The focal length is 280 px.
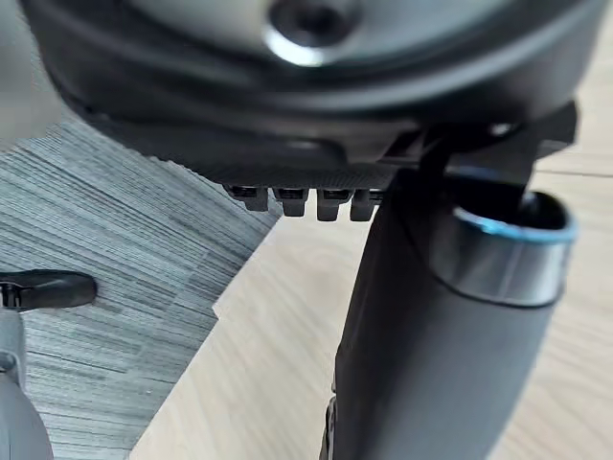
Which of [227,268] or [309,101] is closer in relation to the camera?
[309,101]

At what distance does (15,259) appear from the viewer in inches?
18.22

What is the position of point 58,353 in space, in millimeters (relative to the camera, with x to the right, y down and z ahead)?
(-496, 206, 538)

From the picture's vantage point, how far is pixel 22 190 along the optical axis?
44.2 cm

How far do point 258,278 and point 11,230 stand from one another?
426 millimetres

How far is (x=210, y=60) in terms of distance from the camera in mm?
40

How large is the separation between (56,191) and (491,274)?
0.633m

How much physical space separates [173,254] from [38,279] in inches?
8.46

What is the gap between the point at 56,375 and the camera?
1.789 feet

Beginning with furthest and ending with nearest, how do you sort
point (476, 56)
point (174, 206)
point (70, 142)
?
point (174, 206), point (70, 142), point (476, 56)

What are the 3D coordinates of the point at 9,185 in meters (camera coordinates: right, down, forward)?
(-0.480, -0.093, 0.432)

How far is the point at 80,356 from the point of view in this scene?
56.2 cm

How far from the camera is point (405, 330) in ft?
0.151

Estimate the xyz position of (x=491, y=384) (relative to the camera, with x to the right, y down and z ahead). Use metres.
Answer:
(0.027, 0.022, 0.045)

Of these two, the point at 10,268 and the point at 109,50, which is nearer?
the point at 109,50

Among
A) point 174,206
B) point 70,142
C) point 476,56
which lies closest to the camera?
point 476,56

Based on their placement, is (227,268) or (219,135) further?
(227,268)

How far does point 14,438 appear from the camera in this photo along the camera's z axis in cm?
20.1

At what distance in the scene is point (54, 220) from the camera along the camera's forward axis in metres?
0.477

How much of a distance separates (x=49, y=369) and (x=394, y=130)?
76.4 cm

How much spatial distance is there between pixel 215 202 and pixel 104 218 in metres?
0.195

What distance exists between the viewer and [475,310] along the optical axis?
41mm

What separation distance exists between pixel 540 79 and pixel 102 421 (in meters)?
0.873
